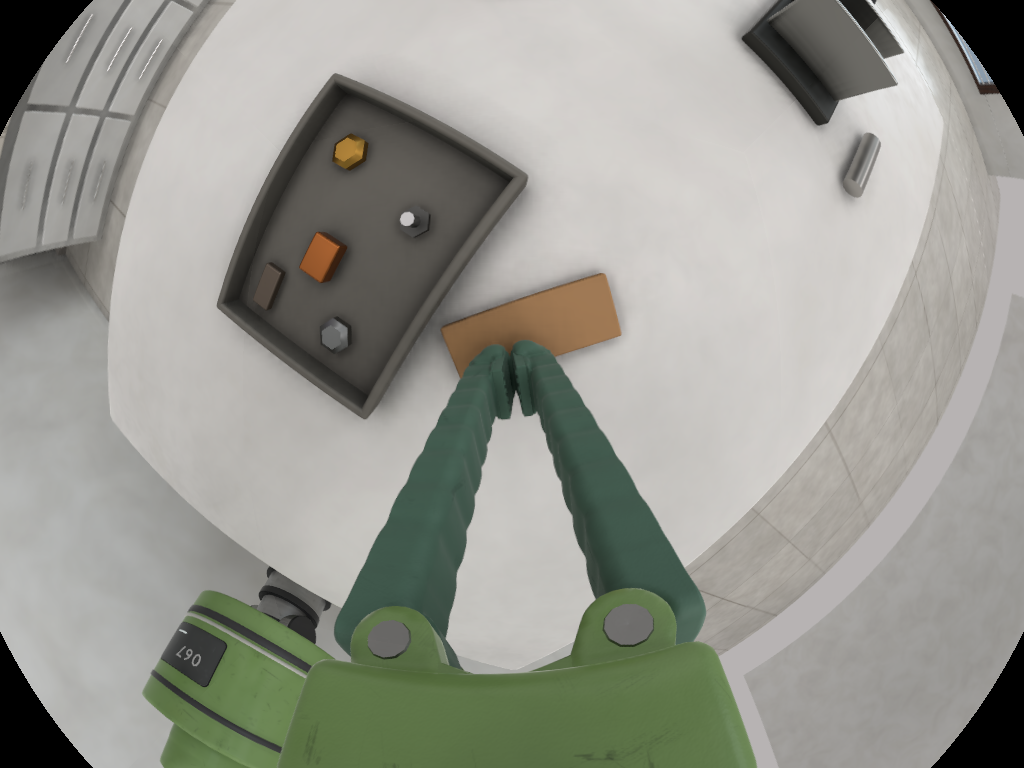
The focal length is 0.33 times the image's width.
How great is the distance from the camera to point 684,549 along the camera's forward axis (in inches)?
14.24

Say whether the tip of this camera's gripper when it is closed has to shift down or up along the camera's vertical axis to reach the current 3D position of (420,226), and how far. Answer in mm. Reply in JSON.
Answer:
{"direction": "up", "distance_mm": 105}

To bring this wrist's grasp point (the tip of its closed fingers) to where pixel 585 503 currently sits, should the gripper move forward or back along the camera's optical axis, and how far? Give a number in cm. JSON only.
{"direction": "back", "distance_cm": 14.4}

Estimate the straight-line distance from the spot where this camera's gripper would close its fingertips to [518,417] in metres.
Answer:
0.07

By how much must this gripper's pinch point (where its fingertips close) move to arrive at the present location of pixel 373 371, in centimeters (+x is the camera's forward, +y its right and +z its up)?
(3.3, -11.5, 0.3)

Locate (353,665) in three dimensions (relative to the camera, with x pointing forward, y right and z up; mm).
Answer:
(39, -27, -47)

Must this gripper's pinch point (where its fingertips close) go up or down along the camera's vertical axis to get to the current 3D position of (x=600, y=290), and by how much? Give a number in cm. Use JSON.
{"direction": "up", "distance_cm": 6.1}

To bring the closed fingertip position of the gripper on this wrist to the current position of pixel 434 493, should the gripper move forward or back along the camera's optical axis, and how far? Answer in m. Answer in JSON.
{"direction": "back", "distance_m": 0.133}

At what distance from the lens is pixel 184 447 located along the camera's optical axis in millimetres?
308

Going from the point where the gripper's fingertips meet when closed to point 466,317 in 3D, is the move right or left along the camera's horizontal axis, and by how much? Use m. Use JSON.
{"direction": "left", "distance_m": 0.035}

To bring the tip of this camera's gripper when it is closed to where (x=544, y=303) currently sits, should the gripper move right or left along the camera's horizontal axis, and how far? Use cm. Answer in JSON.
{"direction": "right", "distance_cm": 2.3}

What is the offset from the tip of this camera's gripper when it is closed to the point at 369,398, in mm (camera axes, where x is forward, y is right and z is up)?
(16, -111, -18)

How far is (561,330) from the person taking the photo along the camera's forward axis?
250mm

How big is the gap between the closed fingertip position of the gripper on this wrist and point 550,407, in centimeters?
9.0

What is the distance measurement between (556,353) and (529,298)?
46mm

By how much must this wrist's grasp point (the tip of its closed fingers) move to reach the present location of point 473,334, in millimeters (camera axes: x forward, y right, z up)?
(17, -29, 29)

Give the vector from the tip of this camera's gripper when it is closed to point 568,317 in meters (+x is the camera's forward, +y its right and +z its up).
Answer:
(0.013, 0.041, 0.042)

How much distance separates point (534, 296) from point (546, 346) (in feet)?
0.13

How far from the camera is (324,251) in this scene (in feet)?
0.71

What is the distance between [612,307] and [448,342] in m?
0.13
